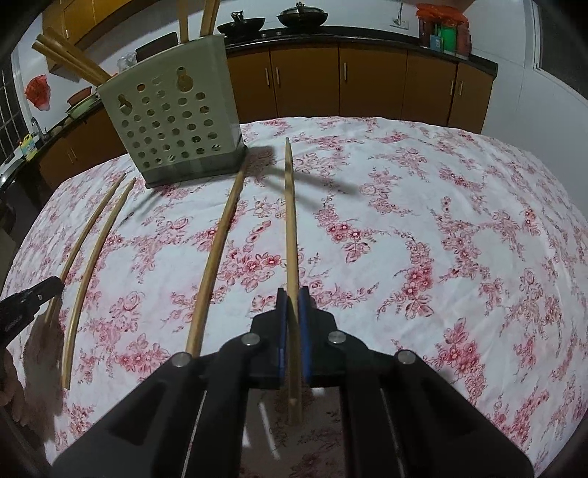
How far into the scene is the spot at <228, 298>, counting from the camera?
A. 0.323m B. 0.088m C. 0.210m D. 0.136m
D. 0.136m
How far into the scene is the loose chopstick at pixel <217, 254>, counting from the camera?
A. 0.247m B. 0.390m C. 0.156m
C. 0.156m
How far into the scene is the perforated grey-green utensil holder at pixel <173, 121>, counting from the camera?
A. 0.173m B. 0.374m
A. 0.173m
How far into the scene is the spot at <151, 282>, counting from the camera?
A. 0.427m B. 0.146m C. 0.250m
B. 0.146m
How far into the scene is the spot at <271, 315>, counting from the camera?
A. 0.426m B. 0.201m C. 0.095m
C. 0.095m
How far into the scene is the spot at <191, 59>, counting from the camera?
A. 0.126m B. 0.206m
A. 0.126m
